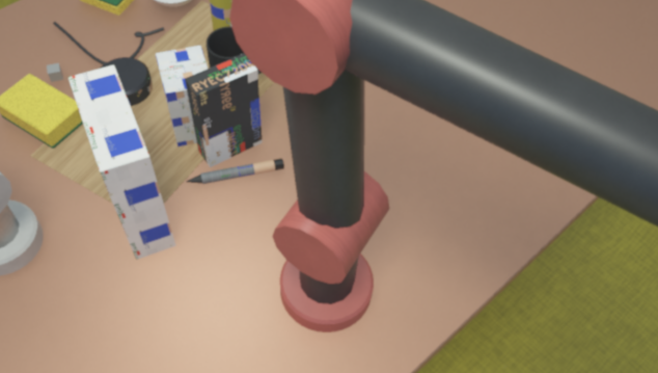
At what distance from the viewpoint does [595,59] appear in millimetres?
1210

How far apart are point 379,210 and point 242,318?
0.867ft

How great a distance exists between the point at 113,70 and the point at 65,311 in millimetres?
324

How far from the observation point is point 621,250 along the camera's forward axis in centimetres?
176.7

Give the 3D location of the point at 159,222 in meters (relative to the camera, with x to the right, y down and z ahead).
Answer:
(-0.225, 0.048, 0.892)

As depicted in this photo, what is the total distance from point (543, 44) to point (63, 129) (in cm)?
84.0

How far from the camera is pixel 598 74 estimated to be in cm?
118.9

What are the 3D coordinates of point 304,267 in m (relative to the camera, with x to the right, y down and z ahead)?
(-0.028, 0.094, 0.778)

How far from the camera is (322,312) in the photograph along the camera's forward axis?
0.867 m

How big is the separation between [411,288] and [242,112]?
35.1cm

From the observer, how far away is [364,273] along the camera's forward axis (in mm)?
902

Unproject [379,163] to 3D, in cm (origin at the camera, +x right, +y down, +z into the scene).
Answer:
(7.9, -3.6, 105.4)

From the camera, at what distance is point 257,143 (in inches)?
41.76

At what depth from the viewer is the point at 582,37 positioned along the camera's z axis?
1.241 m

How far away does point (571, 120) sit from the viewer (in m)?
0.462

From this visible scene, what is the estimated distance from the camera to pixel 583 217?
182.3cm
